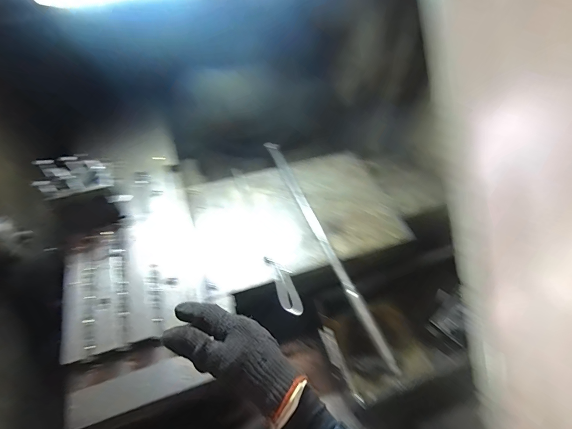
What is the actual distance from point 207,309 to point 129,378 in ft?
0.648

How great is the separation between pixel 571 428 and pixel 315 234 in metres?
1.567

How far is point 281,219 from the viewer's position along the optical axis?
705 mm

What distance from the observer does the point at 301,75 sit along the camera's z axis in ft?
2.928

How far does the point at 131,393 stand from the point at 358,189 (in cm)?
59.3

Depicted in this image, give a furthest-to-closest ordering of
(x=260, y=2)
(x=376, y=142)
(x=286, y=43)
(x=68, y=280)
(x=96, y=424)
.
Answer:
(x=376, y=142) → (x=286, y=43) → (x=260, y=2) → (x=68, y=280) → (x=96, y=424)

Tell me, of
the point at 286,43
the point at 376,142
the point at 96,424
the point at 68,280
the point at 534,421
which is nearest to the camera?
the point at 534,421

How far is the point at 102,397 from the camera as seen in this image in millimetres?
448

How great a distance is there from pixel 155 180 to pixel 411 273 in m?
0.597

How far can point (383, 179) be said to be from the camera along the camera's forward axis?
0.824 m

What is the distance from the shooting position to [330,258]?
646 mm

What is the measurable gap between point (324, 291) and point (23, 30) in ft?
2.284

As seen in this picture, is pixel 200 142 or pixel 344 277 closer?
pixel 344 277

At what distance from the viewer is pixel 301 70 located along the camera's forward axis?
88.8 cm

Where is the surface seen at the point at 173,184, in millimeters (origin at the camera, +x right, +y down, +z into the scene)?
(-234, -63, 686)

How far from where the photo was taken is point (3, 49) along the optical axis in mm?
477

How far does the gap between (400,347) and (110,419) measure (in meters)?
0.587

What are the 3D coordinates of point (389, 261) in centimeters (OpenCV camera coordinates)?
(22.3, 10.1, 71.1)

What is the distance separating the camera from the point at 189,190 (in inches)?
28.50

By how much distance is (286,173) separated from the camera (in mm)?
789

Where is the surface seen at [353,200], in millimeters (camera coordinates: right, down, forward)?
(157, -33, 763)

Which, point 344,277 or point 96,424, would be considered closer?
point 96,424

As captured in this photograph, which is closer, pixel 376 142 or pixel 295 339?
pixel 295 339
